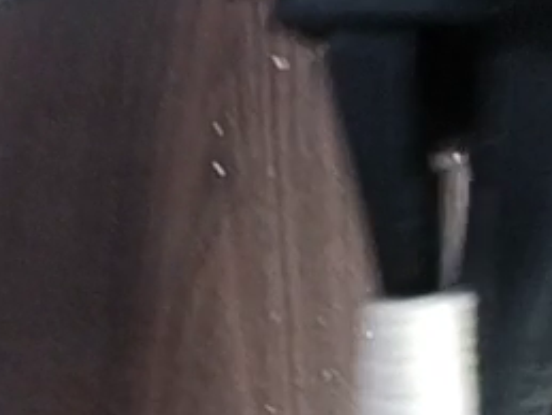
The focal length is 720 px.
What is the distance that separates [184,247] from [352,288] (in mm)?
82

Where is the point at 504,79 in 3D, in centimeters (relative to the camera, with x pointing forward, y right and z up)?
(10.1, 3.3, 1.9)

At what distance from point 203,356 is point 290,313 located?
0.045 meters

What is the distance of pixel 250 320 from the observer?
1.072 ft

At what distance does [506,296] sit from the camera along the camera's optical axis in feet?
0.348

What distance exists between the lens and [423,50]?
115mm

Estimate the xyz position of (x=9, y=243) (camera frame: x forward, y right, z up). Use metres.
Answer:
(0.336, -0.130, -0.015)

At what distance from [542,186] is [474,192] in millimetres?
12

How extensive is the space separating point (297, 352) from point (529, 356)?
221mm

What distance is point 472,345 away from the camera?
0.109 meters

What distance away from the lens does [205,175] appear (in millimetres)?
349

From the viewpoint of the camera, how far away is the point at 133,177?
1.141 feet

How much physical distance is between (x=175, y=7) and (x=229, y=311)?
0.169 m

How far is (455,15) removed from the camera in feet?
0.347

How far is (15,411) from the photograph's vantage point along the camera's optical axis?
31.0 cm

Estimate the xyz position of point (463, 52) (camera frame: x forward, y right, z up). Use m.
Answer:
(0.118, 0.031, 0.027)

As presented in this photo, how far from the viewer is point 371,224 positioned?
124 mm

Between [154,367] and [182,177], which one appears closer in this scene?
[154,367]

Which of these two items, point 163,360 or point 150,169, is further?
point 150,169

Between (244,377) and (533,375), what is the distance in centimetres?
22.2
